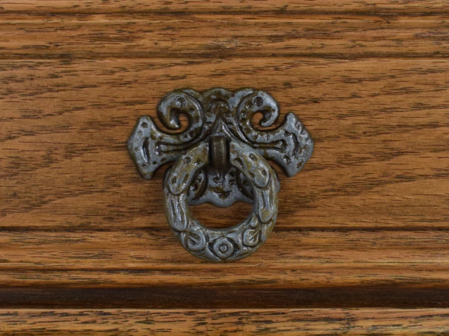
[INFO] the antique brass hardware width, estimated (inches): 2.6
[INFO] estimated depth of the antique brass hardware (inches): 13.9
